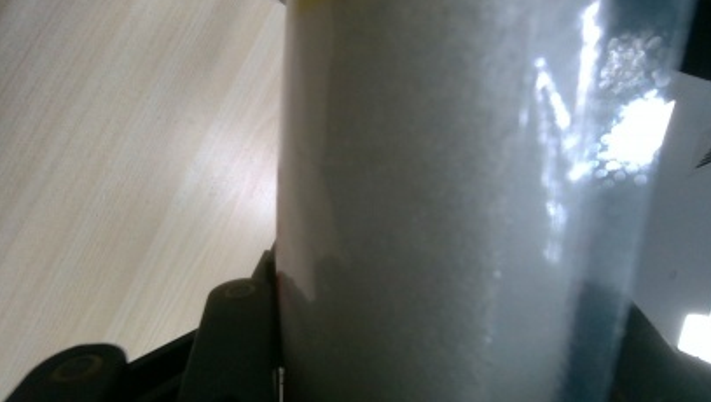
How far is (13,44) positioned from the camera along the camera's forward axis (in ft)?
0.431

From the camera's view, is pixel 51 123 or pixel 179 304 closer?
pixel 51 123

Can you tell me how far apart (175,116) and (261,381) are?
0.194 meters

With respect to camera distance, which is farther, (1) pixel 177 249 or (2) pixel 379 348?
(1) pixel 177 249

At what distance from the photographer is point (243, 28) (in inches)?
9.34

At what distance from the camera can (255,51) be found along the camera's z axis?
0.258 meters

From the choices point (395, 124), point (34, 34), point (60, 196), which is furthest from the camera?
point (60, 196)

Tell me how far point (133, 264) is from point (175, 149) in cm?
7.2

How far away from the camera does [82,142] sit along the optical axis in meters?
0.167

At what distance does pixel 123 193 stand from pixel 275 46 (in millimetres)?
147

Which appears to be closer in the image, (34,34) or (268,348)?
(268,348)

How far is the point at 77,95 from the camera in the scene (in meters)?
0.157

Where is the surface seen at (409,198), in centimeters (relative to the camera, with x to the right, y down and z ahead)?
(0.8, 0.0, 5.3)

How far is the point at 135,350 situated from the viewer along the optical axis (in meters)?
0.253

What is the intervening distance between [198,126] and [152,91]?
4.2 cm

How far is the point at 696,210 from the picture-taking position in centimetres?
183.0

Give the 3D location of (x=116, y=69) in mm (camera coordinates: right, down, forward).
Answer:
(-106, -59, 169)

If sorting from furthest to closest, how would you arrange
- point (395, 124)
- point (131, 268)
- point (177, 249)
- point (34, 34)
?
point (177, 249) → point (131, 268) → point (34, 34) → point (395, 124)

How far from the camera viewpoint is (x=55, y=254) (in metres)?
0.175

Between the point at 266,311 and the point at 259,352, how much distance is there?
0.011 metres

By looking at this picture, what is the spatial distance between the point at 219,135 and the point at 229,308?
204 millimetres

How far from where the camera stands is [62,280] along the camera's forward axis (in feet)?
0.600

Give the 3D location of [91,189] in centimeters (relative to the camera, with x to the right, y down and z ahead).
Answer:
(-12.5, -0.5, 18.0)
